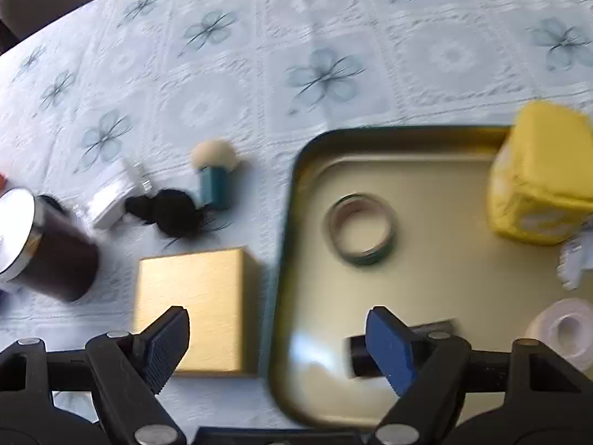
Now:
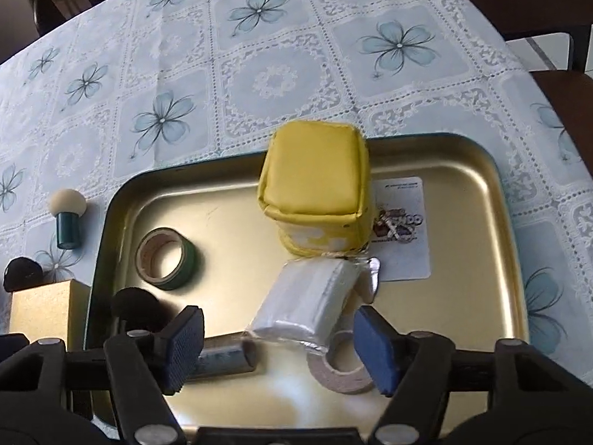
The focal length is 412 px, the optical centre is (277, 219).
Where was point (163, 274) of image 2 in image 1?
[356, 246]
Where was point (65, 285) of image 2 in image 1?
[233, 253]
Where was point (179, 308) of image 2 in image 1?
[377, 287]
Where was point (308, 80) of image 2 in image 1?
[487, 60]
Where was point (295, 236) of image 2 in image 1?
[525, 218]
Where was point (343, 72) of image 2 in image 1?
[519, 58]
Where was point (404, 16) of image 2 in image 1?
[562, 15]
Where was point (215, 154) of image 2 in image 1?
[401, 121]
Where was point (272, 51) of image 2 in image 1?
[441, 25]
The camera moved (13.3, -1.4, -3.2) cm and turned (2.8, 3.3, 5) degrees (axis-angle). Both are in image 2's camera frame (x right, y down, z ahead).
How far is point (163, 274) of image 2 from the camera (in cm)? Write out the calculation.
Same point in image 1: (356, 246)
Lens distortion: small
Corrected for the turn = (356, 246) rotated by (-2.8, -3.3, -5) degrees = (335, 260)
Parallax in x = 335 - 163 = 172 px
Pixels from centre = 335 - 277 = 58 px
Depth = (focal length * move right - pixels from centre * move ahead) / parallax = (412 * 13.3 - 58 * (-3.2)) / 172 = (5479.6 - (-185.6)) / 172 = 5665.2 / 172 = 32.9 cm
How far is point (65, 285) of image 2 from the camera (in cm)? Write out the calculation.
Same point in image 1: (233, 253)
Lens distortion: too large to triangulate
Estimated depth ≈ 30.8 cm
